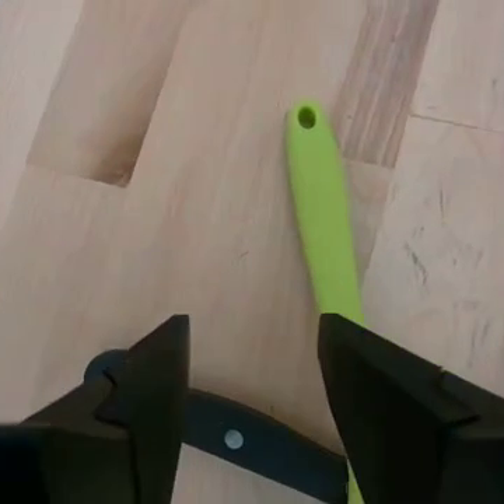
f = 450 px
Sweeping your gaze up the frame from its lower edge, which would you notice first, the green spoon located at (x=325, y=230) or the black knife handle located at (x=235, y=437)?
the black knife handle
Which side of the black knife handle located at (x=235, y=437) needs a block so the green spoon located at (x=325, y=230) can't slide sideways into it, right or left, from the camera's view?
right
Which sits closer to the frame's left border: the black knife handle located at (x=235, y=437) or the green spoon located at (x=325, y=230)?
the black knife handle
Suppose a haze effect is added that grows stronger toward the bottom of the picture; which of the green spoon located at (x=325, y=230) or the black knife handle located at (x=235, y=437) looks hazier?
the black knife handle
